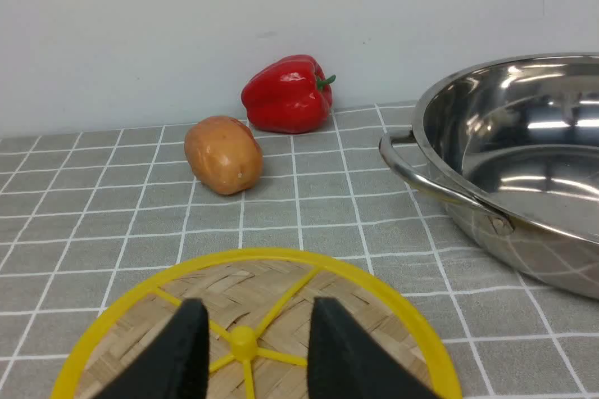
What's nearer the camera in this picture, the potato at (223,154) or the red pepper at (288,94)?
potato
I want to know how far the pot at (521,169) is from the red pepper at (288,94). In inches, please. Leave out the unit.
8.5
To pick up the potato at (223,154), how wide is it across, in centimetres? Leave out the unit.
6.0
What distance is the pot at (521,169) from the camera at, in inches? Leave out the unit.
16.8
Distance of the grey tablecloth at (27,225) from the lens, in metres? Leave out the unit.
0.443
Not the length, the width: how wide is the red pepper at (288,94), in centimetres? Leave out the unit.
9.3
